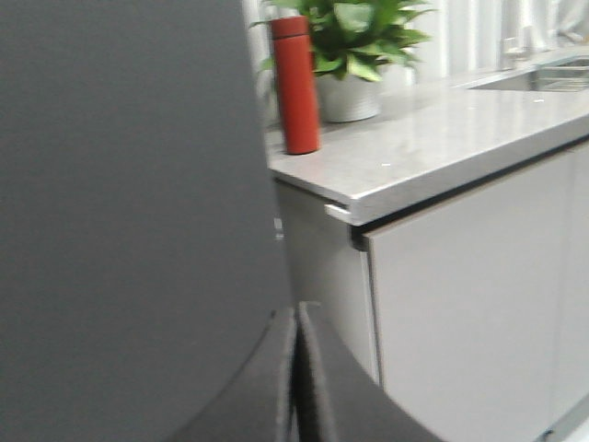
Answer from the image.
Pixel (63, 222) or pixel (577, 137), which one's closer? Answer in a sentence.
=> That's pixel (63, 222).
Pixel (382, 197) or pixel (444, 401), which one's closer? Answer in a sentence.
=> That's pixel (382, 197).
Pixel (486, 424) or pixel (448, 254), which one's closer? Answer in a sentence.
=> That's pixel (448, 254).
camera to pixel (467, 309) distance pls
Report lengths in centimeters. Tell me briefly.
=> Looks like 88.3 centimeters.
Find the distance between pixel (448, 254) and pixel (467, 309). Report lengths in centimeters. Tell me briefly.
=> About 13.5 centimeters, straight-line.
Give the 3D distance separating pixel (486, 424) and pixel (577, 137). Report lengths in centimeters. Tell me briefly.
=> approx 64.4 centimeters
